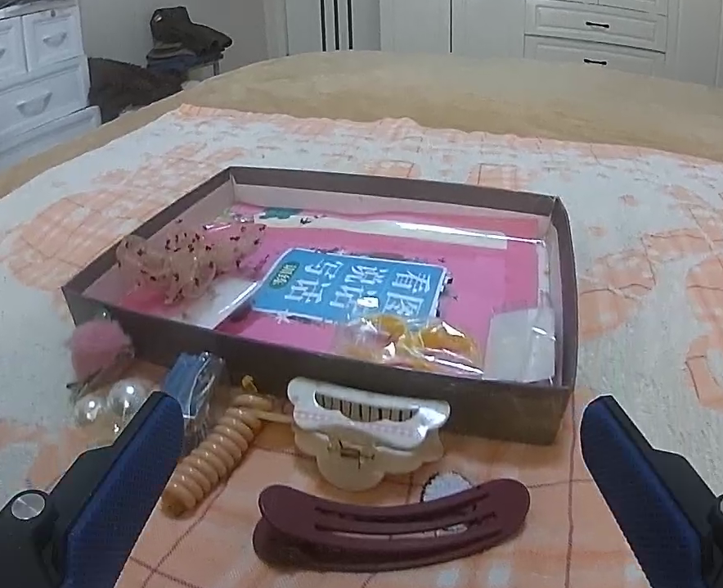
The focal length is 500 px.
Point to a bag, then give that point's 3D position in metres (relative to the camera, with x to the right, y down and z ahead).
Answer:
(412, 343), at (0.027, 0.026, 0.267)

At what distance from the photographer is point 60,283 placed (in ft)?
1.170

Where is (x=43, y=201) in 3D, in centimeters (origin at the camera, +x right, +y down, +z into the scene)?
(-37.7, -10.3, 50.2)

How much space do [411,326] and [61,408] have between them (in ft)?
0.673

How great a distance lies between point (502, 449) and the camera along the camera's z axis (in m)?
0.223

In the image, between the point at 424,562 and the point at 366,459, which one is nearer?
the point at 424,562

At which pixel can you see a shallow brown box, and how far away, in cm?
[322,359], 23.1 cm

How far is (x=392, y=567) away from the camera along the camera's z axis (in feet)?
0.557

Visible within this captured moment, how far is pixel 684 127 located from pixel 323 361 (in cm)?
89.3

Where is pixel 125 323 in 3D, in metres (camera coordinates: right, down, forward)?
(-0.135, 0.019, 0.266)

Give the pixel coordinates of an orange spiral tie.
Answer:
(212, 458)

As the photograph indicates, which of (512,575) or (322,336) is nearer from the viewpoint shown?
(512,575)

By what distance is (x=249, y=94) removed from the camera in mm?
941

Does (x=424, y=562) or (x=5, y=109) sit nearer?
(x=424, y=562)

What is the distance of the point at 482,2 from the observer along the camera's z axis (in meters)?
2.273

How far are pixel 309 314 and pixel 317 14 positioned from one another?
334.8cm

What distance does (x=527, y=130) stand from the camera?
69.3 cm

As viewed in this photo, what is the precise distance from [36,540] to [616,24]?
9.316 feet

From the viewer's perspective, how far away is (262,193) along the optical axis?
1.504 ft

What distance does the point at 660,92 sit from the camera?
1.081m

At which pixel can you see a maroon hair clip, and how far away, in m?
[392,523], 0.184 m
